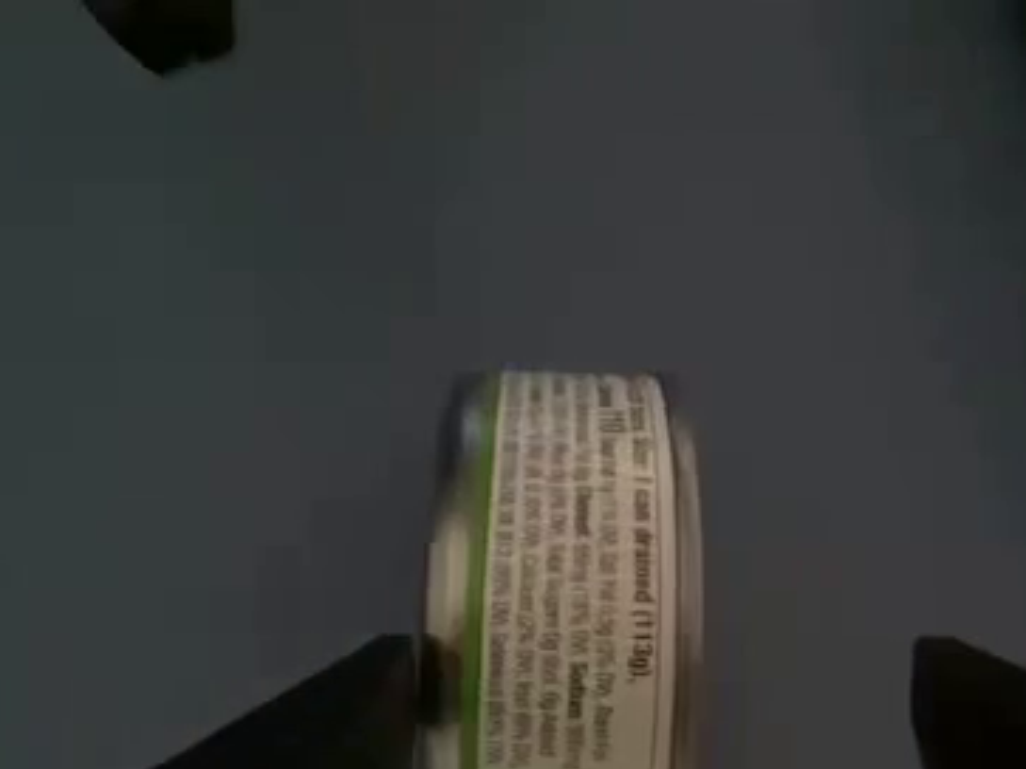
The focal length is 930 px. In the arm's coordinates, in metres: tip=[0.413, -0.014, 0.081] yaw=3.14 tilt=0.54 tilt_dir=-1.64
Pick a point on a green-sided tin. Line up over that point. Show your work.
Green-sided tin: at (566, 538)
Where the gripper would land: (664, 673)
Error right in the image: about -0.012 m
Error up in the image: about 0.017 m
Image right, in the arm's axes = (cos(yaw), sin(yaw)) = (cos(3.14), sin(3.14)) = (-1.000, 0.002)
Image up, in the arm's axes = (-sin(yaw), cos(yaw)) = (-0.002, -1.000)
Move = error right * image right + error up * image up = -0.012 * (-1.000, 0.002) + 0.017 * (-0.002, -1.000) = (0.012, -0.017) m
New position = tip + move = (0.413, -0.014) + (0.012, -0.017) = (0.425, -0.031) m
Distance to move = sqrt(0.012^2 + (-0.017)^2) = 0.021 m
Lined up already (within 0.02 m)? 0.021 >= 0.02, so no
